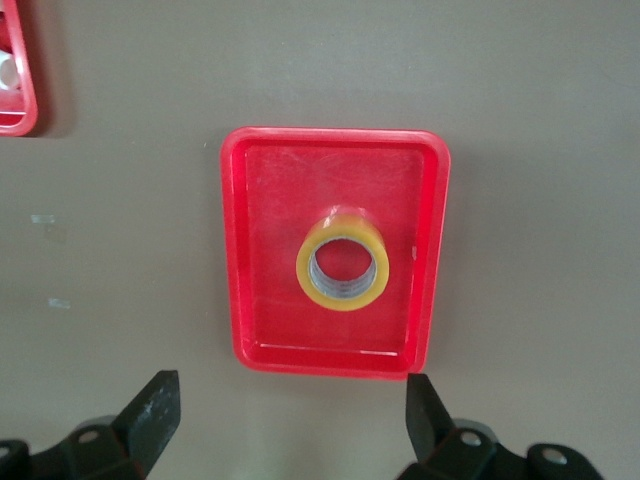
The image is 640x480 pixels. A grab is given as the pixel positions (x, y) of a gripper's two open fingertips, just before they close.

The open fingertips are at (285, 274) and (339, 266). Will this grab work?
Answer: Yes

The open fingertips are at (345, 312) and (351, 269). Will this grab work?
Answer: Yes

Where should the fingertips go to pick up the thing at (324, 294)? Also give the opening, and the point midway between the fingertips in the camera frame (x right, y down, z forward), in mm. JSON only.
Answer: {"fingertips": [[292, 253], [323, 257]], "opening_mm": 40, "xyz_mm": [-19, 18, 496]}

